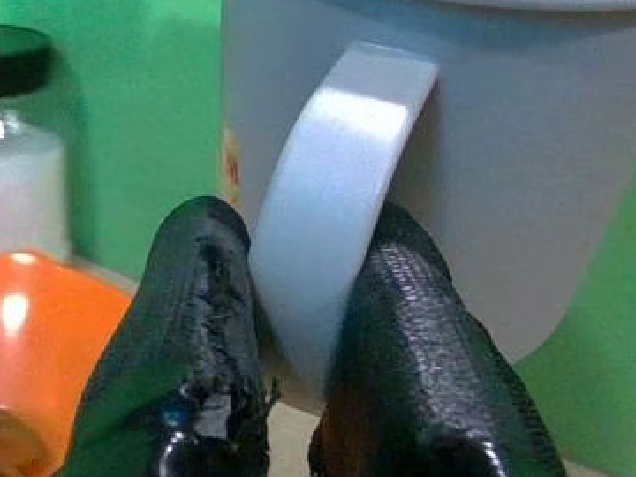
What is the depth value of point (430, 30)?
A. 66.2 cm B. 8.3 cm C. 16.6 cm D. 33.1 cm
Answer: B. 8.3 cm
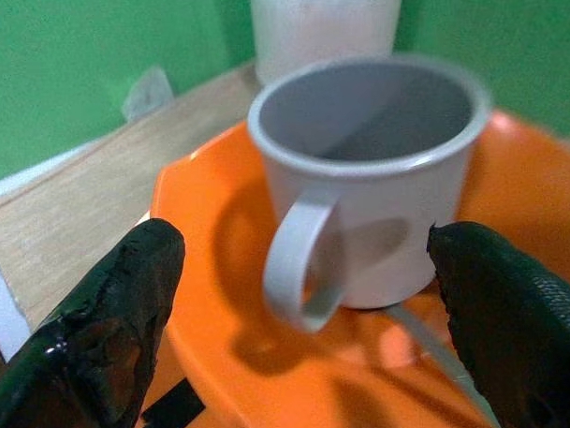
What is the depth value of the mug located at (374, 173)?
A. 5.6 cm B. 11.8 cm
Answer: B. 11.8 cm
